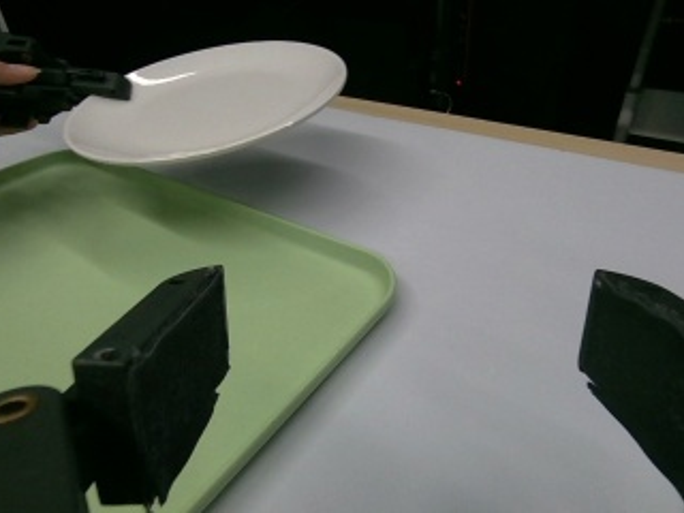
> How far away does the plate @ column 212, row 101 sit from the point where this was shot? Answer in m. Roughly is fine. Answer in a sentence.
The z-distance from the camera to the plate @ column 212, row 101 is 0.37m.
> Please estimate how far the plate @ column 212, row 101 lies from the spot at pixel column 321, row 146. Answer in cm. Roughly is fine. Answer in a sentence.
Measured point to point, the plate @ column 212, row 101 and the spot at pixel column 321, row 146 are 11cm apart.
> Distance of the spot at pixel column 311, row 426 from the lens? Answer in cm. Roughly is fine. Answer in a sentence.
From where the picture was taken, the spot at pixel column 311, row 426 is about 21cm away.
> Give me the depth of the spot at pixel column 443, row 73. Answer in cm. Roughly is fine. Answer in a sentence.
Looking through the camera, the spot at pixel column 443, row 73 is about 130cm away.
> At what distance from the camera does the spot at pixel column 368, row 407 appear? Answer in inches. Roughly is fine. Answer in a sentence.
The estimated depth of the spot at pixel column 368, row 407 from the camera is 8in.
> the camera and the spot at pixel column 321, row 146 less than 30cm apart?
No.
